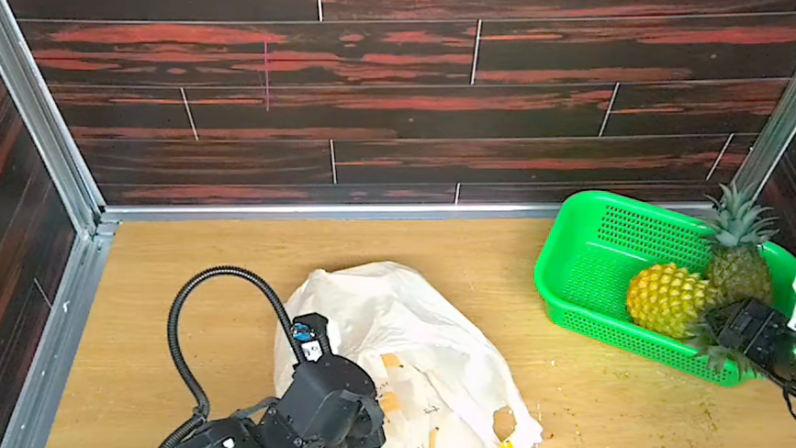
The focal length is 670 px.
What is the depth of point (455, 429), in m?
0.951
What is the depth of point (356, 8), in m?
0.942
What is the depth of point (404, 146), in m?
1.156
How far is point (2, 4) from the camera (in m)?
0.945
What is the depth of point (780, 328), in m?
0.775
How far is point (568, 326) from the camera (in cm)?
104.2
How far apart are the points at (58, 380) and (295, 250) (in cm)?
43.1
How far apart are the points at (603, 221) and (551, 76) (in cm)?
26.8
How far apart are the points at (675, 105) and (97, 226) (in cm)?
102.5
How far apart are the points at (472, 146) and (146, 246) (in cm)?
60.5
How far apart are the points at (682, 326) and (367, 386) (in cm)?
55.7
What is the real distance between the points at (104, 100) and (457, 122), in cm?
56.9
